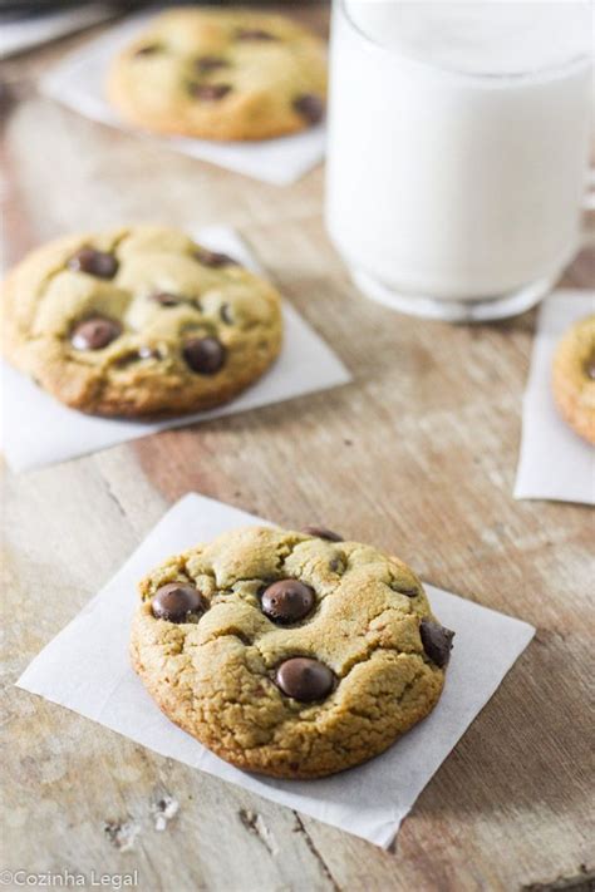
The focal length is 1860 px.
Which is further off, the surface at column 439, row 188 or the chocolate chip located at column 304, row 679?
surface at column 439, row 188
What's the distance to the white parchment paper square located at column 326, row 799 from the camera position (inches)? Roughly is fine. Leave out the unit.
19
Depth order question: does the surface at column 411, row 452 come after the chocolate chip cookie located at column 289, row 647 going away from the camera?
Yep
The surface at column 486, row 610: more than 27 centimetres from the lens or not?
Yep
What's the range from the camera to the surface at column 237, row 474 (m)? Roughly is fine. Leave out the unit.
0.58
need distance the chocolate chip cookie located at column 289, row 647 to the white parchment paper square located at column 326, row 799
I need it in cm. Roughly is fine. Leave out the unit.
4
